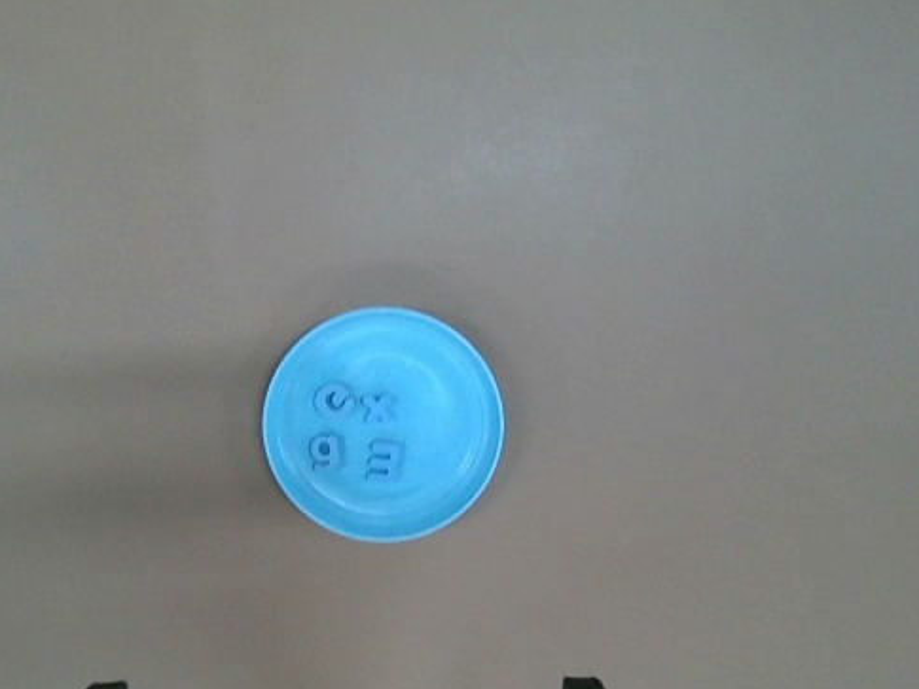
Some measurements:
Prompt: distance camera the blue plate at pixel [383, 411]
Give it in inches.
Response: 24.4

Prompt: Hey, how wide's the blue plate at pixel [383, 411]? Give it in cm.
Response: 19.7

